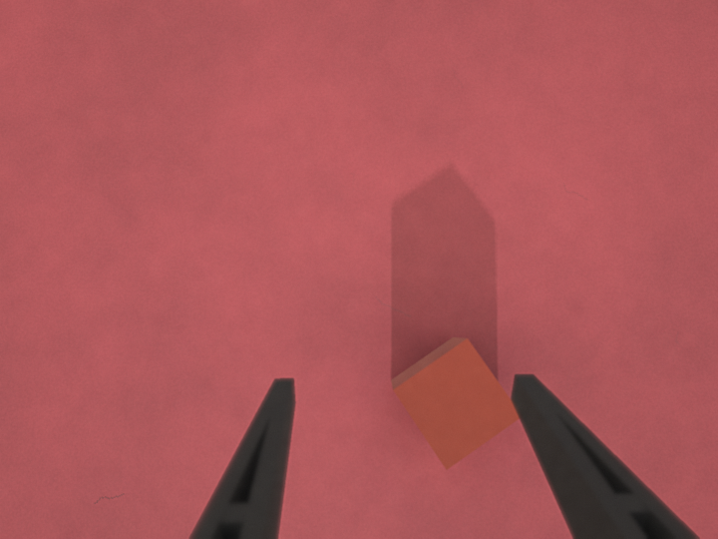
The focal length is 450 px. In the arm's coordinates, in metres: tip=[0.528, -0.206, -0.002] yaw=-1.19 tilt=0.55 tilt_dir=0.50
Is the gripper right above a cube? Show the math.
Cube: at (455, 400)
Going straight down, the gripper lands at: (394, 364)
Gap right in the image ≈ 0.014 m
Gap up in the image ≈ -0.007 m
Image right, in the arm's axes = (cos(yaw), sin(yaw)) = (cos(-1.19), sin(-1.19)) = (0.372, -0.928)
Image up, in the arm's axes = (-sin(yaw), cos(yaw)) = (0.928, 0.372)
Move = gap right × image right + gap up × image up = 0.014 × (0.372, -0.928) + (-0.007) × (0.928, 0.372) = (-0.001, -0.016) m
New position = tip + move = (0.528, -0.206) + (-0.001, -0.016) = (0.527, -0.222) m
Length of the move = √((-0.001)² + (-0.016)²) = 0.016 m
Lined up (within 0.02 m)? 0.016 < 0.02, so yes
